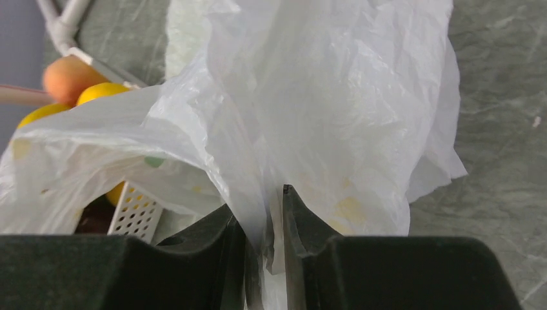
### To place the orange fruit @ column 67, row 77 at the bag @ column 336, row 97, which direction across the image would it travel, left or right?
Right.

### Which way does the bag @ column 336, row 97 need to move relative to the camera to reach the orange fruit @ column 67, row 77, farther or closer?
Farther.

